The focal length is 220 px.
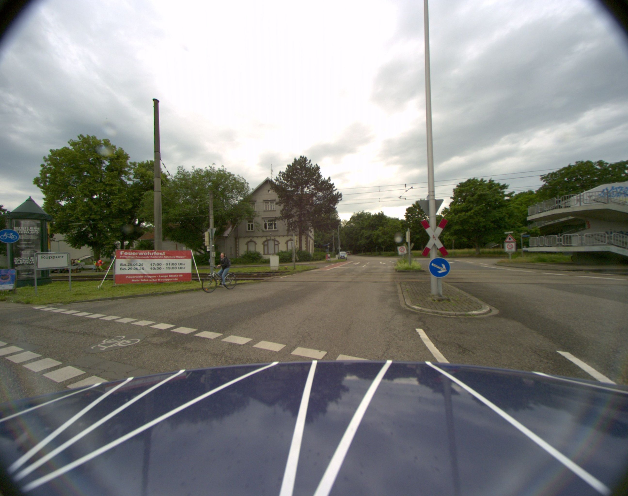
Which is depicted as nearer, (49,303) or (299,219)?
(49,303)

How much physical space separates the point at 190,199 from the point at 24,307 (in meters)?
23.6

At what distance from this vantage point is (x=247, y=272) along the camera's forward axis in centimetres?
2079

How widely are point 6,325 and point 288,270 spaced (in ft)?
51.7

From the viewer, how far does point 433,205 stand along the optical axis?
4514 cm

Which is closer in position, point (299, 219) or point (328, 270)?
point (328, 270)

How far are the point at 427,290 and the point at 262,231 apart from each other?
3415 cm

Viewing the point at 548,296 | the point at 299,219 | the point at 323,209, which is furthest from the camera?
the point at 299,219

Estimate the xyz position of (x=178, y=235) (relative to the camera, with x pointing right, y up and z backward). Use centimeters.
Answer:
(-2016, 224, -3248)

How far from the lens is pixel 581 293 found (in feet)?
25.6

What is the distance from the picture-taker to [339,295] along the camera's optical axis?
8.55 meters

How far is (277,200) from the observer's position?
3944 cm

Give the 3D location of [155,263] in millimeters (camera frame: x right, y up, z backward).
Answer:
(-8596, -690, -11835)

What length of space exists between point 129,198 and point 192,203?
17396 mm

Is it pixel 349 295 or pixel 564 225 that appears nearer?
pixel 349 295

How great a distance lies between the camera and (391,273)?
16301 mm

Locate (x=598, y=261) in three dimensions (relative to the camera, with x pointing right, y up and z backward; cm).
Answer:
(2189, -89, -1705)

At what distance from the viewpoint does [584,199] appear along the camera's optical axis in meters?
17.3

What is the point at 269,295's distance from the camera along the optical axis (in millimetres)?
8891

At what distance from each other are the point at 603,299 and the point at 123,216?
54937mm

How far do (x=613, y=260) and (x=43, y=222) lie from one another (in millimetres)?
39135

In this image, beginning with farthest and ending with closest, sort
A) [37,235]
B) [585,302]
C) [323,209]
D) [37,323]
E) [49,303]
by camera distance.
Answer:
[323,209] → [37,235] → [49,303] → [585,302] → [37,323]

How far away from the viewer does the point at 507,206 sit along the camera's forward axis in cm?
3481
